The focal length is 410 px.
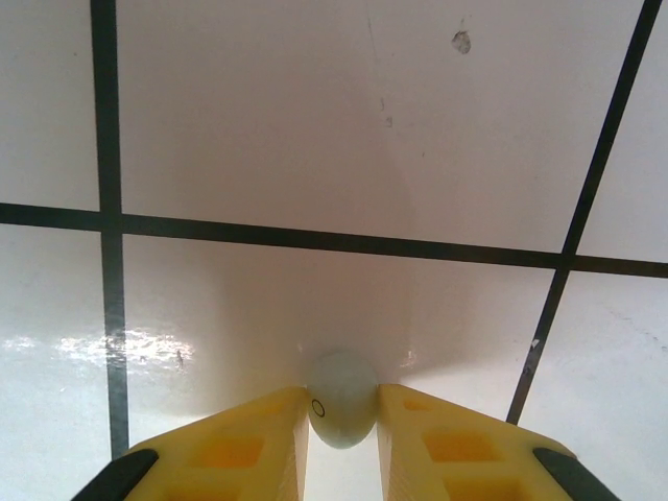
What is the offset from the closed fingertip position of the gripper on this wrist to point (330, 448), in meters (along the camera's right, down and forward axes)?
(-0.003, 0.015, 0.012)

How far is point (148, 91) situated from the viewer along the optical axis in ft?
0.236

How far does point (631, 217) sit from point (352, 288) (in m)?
0.068

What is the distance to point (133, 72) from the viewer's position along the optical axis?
71mm

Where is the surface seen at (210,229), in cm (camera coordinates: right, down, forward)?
(-2.4, -0.5, 8.2)

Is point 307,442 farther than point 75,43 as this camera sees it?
Yes

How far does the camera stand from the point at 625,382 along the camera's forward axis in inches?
4.47

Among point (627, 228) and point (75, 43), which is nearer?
point (75, 43)

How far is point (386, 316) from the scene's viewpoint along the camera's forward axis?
9.5 centimetres

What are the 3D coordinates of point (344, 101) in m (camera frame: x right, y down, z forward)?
(0.002, -0.029, 0.077)

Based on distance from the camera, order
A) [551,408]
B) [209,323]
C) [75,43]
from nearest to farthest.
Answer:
[75,43] < [209,323] < [551,408]

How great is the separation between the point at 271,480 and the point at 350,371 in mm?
39

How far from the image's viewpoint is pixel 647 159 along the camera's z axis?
91 millimetres

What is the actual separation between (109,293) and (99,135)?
0.031m

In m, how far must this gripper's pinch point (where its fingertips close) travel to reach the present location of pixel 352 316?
0.021

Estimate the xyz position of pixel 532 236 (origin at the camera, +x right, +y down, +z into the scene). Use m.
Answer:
(0.045, -0.004, 0.093)

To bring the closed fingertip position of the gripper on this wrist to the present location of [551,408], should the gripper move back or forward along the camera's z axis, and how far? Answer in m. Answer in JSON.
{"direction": "forward", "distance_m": 0.019}

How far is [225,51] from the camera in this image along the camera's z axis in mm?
72

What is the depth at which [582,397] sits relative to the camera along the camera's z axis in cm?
11.3

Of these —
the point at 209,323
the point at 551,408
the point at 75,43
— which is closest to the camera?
the point at 75,43

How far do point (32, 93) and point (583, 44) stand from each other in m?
0.102

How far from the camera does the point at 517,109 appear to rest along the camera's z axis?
83 millimetres

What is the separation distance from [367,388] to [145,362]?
50mm

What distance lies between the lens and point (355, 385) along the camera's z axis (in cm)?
9.3

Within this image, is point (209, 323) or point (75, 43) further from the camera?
point (209, 323)

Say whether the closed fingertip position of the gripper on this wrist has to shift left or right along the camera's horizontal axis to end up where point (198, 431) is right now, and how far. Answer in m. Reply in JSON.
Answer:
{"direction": "left", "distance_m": 0.025}

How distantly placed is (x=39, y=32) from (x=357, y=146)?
0.057 metres
